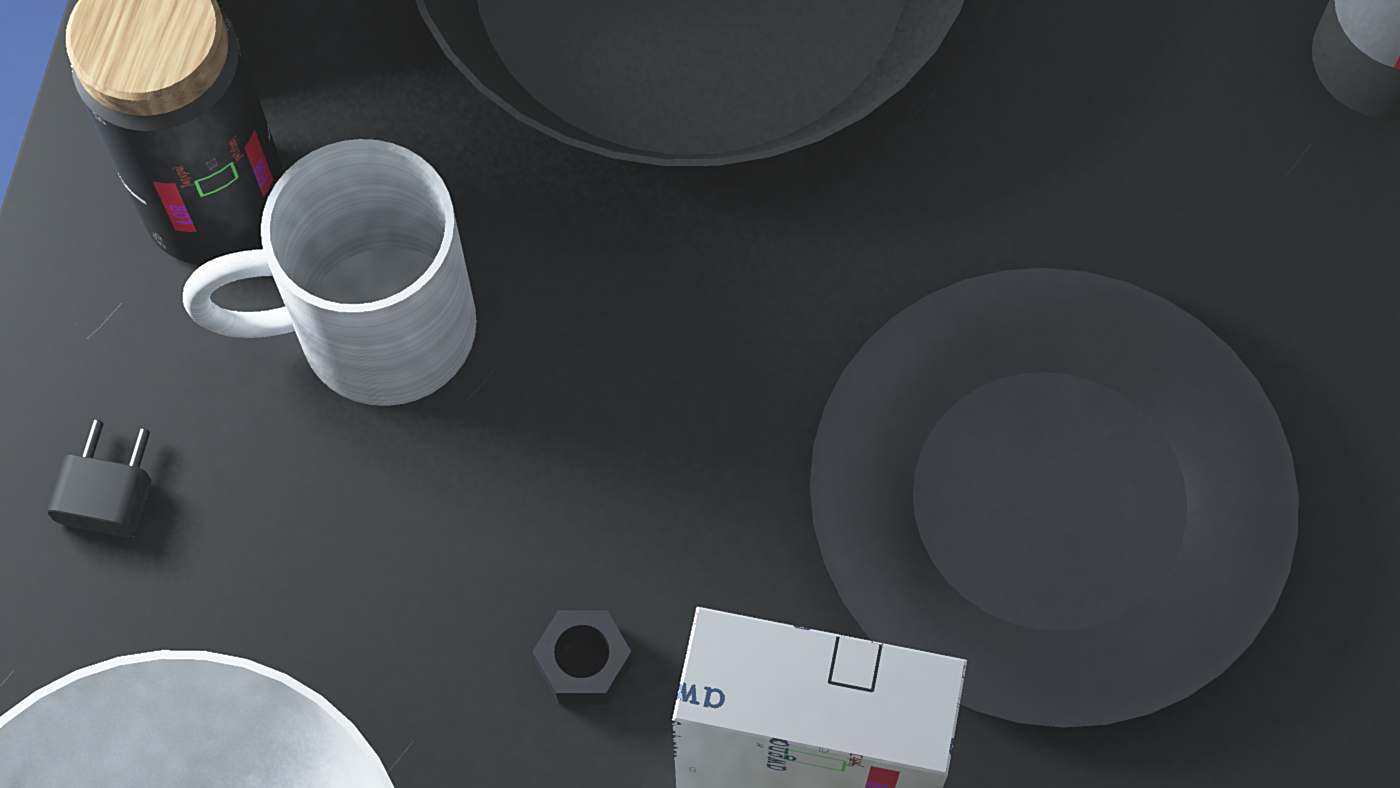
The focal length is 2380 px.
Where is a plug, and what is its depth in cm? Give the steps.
Pixel: (101, 489)
Edge pixels: (62, 464), (148, 490)
Apparent span = √((148 - 62)² + (490 - 464)²) = 90 px
Physical span ≈ 3.5 cm
Distance from the camera = focal length · physical span / apparent span = 2380 · 3.5 / 90 = 92.6 cm
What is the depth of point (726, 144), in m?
0.986
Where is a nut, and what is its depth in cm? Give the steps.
Pixel: (572, 630)
Edge pixels: (534, 657), (631, 657)
Apparent span = 631 - 534 = 97 px
Physical span ≈ 3.6 cm
Distance from the camera = focal length · physical span / apparent span = 2380 · 3.6 / 97 = 88.3 cm
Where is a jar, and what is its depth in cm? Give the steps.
Pixel: (177, 120)
Edge pixels: (105, 147), (256, 93)
Apparent span = √((256 - 105)² + (147 - 93)²) = 160 px
Physical span ≈ 5.9 cm
Distance from the camera = focal length · physical span / apparent span = 2380 · 5.9 / 160 = 87.8 cm
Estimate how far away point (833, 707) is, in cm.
71.7
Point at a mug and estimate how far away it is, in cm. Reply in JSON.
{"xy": [355, 254], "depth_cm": 96.7}
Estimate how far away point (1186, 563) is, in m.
0.914
